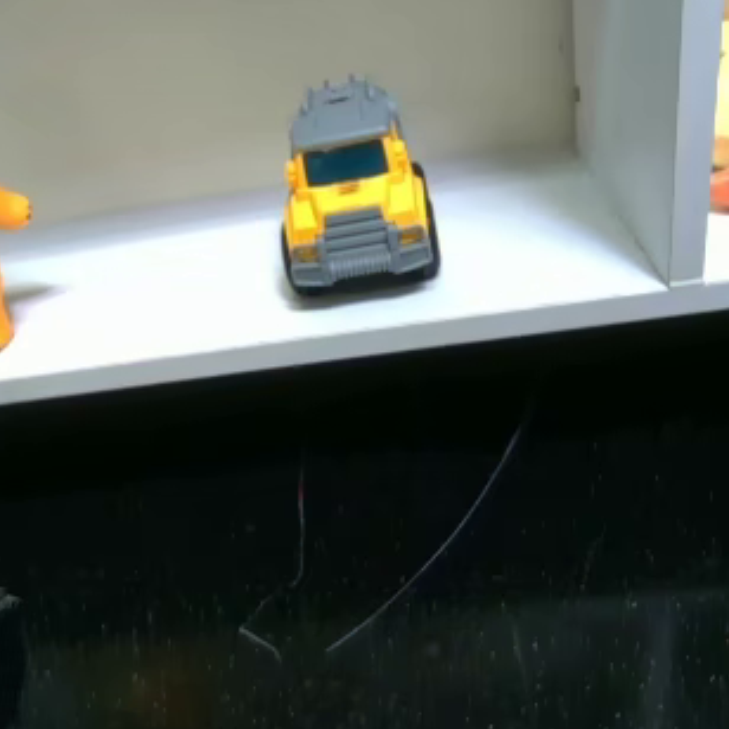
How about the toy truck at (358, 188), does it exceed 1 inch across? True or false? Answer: true
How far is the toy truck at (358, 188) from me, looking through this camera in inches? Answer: Estimated at 12.2 inches.
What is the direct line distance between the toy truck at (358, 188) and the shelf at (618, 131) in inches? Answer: Around 4.7 inches, point to point.
